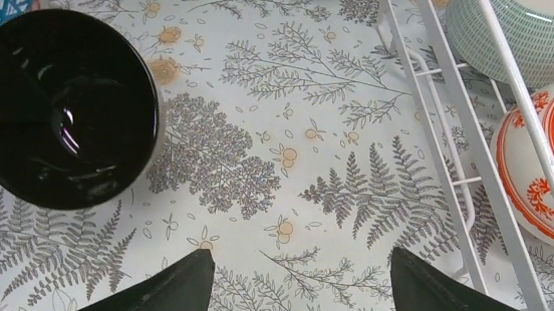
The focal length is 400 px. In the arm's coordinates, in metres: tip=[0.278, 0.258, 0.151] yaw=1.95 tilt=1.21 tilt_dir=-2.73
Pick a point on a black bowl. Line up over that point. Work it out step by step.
Black bowl: at (70, 164)
Going straight down, the gripper lands at: (318, 299)
Error right in the image ≈ -0.159 m
Error up in the image ≈ 0.081 m
Image right, in the arm's axes = (cos(yaw), sin(yaw)) = (cos(1.95), sin(1.95)) = (-0.370, 0.929)
Image up, in the arm's axes = (-sin(yaw), cos(yaw)) = (-0.929, -0.370)
Move = error right × image right + error up × image up = -0.159 × (-0.370, 0.929) + 0.081 × (-0.929, -0.370) = (-0.016, -0.178) m
Target = tip + move = (0.278, 0.258) + (-0.016, -0.178) = (0.262, 0.080) m
Distance to move = √((-0.016)² + (-0.178)²) = 0.179 m
Lined up already (within 0.02 m)? 0.179 ≥ 0.02, so no
